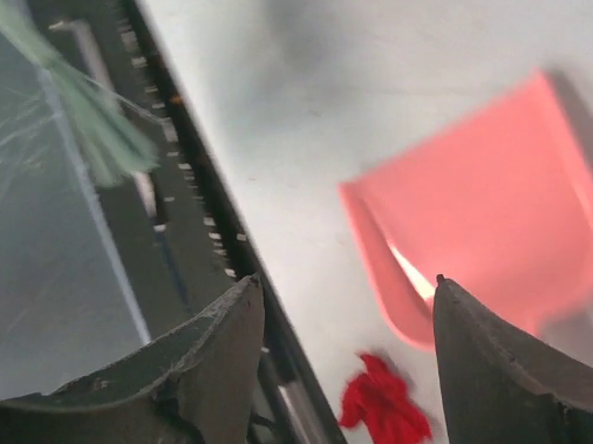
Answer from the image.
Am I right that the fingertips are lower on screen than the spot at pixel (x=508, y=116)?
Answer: yes
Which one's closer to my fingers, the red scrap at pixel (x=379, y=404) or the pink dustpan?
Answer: the pink dustpan
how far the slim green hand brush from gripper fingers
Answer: 18.1cm
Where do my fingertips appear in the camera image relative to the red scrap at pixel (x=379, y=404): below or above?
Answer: above
